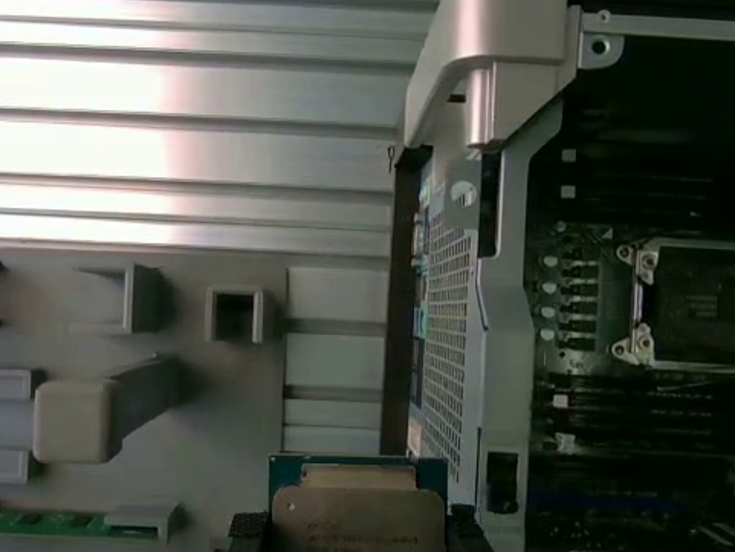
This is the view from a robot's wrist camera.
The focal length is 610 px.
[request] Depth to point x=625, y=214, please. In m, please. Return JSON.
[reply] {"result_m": 0.359}
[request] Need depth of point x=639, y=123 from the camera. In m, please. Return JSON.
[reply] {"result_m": 0.334}
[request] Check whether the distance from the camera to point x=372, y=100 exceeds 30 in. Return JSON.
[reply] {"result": false}
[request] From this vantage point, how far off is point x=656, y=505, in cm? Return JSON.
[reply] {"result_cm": 34.3}
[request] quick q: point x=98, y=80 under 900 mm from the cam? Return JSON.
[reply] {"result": true}
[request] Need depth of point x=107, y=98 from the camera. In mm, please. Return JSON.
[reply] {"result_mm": 362}
